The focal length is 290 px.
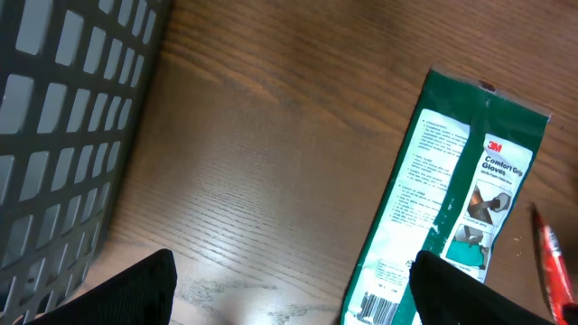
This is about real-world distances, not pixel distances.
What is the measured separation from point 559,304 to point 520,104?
21.9 cm

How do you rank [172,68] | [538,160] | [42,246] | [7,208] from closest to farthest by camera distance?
[7,208] → [42,246] → [172,68] → [538,160]

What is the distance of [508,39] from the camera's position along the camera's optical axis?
0.968ft

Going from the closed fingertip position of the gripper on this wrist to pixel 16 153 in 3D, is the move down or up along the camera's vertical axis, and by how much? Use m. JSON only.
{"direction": "up", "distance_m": 0.038}

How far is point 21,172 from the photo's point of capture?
141 mm

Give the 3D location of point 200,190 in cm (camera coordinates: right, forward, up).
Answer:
(-9.2, 29.7, -2.8)

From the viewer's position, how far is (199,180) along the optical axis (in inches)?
11.64

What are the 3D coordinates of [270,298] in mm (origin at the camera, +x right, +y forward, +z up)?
(-22, 310, -144)

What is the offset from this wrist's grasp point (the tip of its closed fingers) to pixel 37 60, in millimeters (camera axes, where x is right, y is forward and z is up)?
(-112, 34, 79)

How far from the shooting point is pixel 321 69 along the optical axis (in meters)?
0.290

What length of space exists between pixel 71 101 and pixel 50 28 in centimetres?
4.2

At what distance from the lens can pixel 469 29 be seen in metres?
0.293

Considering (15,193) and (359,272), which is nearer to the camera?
(15,193)

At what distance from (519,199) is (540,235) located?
0.047 metres

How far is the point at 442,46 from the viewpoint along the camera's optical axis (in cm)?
29.3

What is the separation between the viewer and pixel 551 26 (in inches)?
11.64

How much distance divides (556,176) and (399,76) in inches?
7.98

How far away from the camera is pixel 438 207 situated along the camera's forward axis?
0.292m

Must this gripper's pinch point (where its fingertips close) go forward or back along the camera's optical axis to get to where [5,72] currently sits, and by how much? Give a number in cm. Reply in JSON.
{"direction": "forward", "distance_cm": 2.1}

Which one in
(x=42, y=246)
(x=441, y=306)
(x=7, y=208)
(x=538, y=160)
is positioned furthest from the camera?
(x=538, y=160)

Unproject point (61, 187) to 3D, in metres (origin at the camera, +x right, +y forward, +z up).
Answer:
(-0.141, 0.178, -0.015)

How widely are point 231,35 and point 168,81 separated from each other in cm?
7.6

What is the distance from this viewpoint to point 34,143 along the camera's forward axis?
0.471ft

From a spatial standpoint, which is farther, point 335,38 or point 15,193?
point 335,38

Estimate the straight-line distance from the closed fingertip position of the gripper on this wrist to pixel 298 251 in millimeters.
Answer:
219

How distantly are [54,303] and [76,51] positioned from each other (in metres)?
0.192
